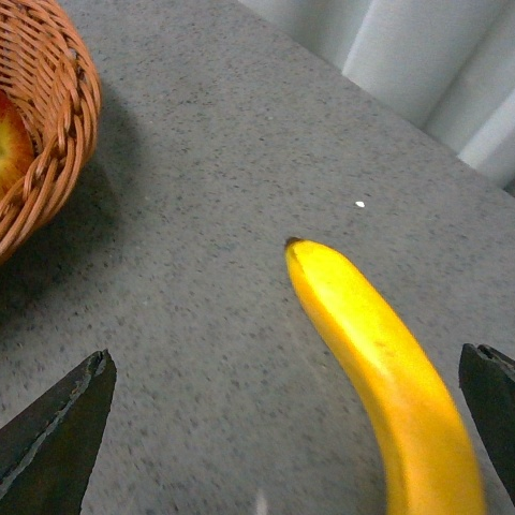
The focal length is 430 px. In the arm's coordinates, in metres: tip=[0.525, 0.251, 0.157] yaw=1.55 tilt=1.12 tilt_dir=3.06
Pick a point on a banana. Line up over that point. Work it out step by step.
Banana: pixel (380, 364)
Going straight down, the gripper lands at: (218, 455)
Gap right in the picture ≈ 0.070 m
Gap up in the picture ≈ 0.035 m
Picture right, in the arm's axes = (cos(yaw), sin(yaw)) = (cos(1.55), sin(1.55)) = (0.021, 1.000)
Picture up, in the arm's axes = (-sin(yaw), cos(yaw)) = (-1.000, 0.021)
Move = gap right * picture right + gap up * picture up = 0.070 * (0.021, 1.000) + 0.035 * (-1.000, 0.021) = (-0.034, 0.071) m
Goal = tip + move = (0.525, 0.251) + (-0.034, 0.071) = (0.491, 0.322) m
Distance to move = sqrt((-0.034)^2 + 0.071^2) = 0.079 m
Lined up before the move (within 0.02 m)? 0.079 >= 0.02, so no
